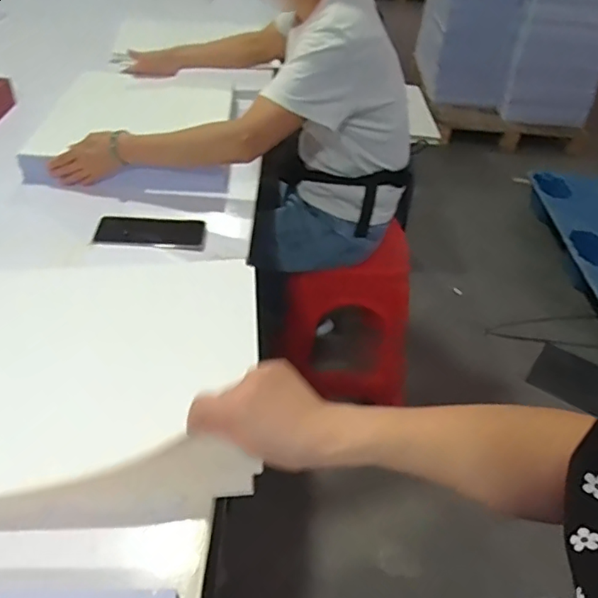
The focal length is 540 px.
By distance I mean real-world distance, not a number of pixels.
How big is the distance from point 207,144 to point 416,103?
1.014m

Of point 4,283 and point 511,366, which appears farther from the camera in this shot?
point 511,366

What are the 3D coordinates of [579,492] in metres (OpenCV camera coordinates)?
(0.165, 0.114, 0.319)

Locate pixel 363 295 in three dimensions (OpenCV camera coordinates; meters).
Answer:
(0.151, -0.009, 1.266)

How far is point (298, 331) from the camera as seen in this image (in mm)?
1306

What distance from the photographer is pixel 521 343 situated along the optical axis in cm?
180.2

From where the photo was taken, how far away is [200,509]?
0.511 m

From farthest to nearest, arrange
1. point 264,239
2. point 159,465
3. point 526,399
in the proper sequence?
point 526,399
point 264,239
point 159,465

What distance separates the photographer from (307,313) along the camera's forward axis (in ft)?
4.207

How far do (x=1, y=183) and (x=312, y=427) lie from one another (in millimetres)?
841

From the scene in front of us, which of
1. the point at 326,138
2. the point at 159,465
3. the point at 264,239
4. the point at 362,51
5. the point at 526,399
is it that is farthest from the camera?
the point at 526,399

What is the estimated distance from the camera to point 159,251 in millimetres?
818

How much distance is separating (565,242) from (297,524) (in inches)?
61.24

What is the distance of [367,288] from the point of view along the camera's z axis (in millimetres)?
1263

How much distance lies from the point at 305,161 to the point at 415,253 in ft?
3.209

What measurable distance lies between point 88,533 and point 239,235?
513mm

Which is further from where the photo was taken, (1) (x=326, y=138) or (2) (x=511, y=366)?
(2) (x=511, y=366)

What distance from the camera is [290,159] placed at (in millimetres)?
1223

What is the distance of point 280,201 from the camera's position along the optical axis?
129.3 cm

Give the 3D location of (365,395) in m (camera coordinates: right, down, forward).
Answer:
(0.208, 0.301, 1.687)

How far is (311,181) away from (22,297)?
631 mm

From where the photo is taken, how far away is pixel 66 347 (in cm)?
72.2

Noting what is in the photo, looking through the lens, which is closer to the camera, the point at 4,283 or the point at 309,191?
the point at 4,283
